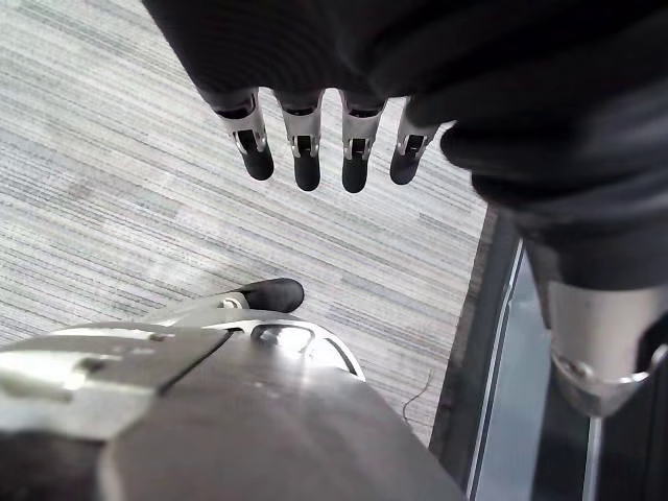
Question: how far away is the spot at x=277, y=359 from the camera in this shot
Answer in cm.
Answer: In camera coordinates, the spot at x=277, y=359 has a depth of 16 centimeters.

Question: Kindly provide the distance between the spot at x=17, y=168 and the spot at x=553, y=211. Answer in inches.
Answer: The 3D distance between the spot at x=17, y=168 and the spot at x=553, y=211 comes to 30 inches.

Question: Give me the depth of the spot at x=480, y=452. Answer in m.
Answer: From the lens, the spot at x=480, y=452 is about 0.46 meters away.

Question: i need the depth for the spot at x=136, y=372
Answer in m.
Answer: The camera sees the spot at x=136, y=372 at a depth of 0.13 meters.

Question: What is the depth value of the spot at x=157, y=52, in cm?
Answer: The spot at x=157, y=52 appears at a camera distance of 60 centimeters.

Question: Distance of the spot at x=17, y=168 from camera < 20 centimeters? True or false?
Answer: false

